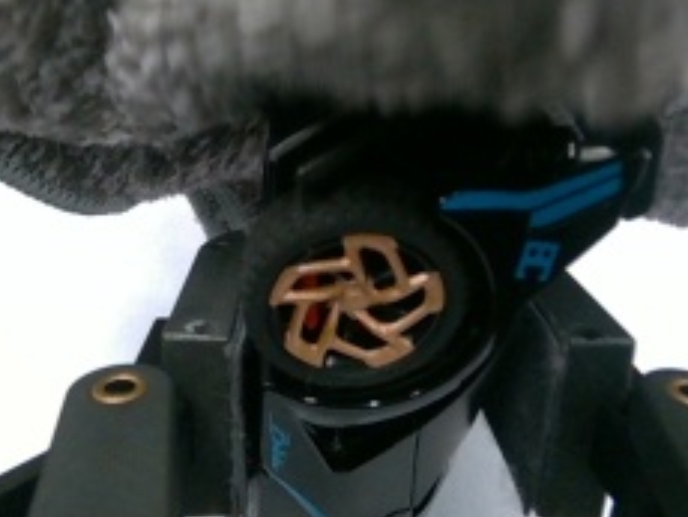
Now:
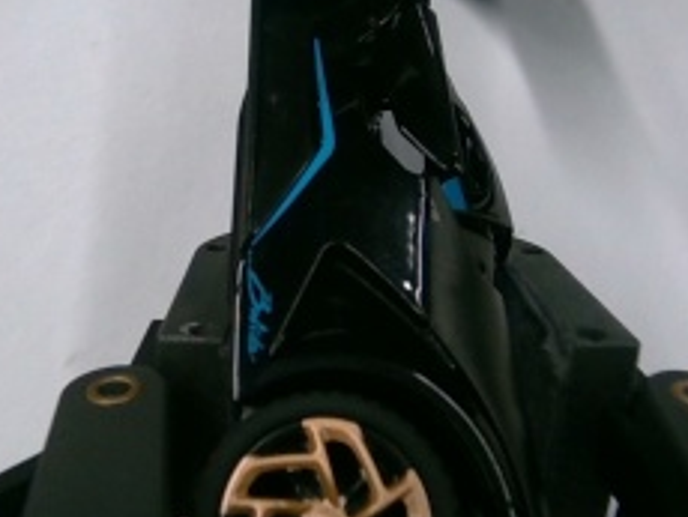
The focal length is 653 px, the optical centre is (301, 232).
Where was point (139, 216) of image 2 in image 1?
hidden
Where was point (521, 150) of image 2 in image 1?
hidden
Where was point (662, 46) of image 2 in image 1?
[638, 329]
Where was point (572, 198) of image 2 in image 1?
hidden
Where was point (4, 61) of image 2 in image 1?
[87, 331]
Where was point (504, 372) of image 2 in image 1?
on the gripper
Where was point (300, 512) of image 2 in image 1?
on the gripper
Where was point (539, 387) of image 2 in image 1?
on the gripper
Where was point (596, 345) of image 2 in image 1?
on the gripper
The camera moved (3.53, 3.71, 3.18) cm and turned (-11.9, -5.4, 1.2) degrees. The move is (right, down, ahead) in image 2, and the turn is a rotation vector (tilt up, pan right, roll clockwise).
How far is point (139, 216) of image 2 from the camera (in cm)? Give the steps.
In image 1: hidden, so can't triangulate
Depth ≈ 15.7 cm
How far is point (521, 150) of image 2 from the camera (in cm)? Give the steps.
In image 1: hidden, so can't triangulate
Depth ≈ 16.3 cm
